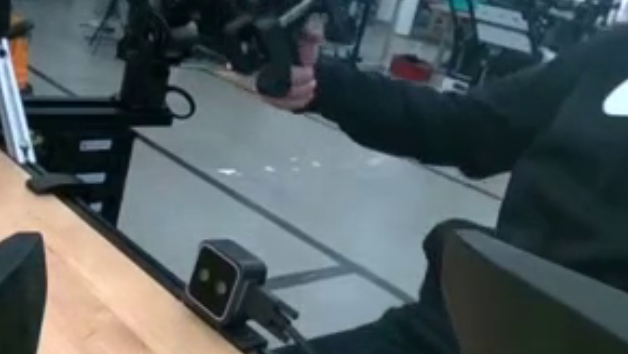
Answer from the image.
The distance from the camera to point [583, 337] is 0.08 meters.
The nearer to the camera, of point [219, 121] and point [171, 188], is point [171, 188].
The depth of point [402, 1] is 4.52 meters.
Point [402, 1] and point [219, 121] sit about 1.40 meters from each other.
Going straight from point [583, 337] to point [460, 1] covers 4.67 meters.
Comparing point [478, 292] and point [460, 1], the more distant object is point [460, 1].
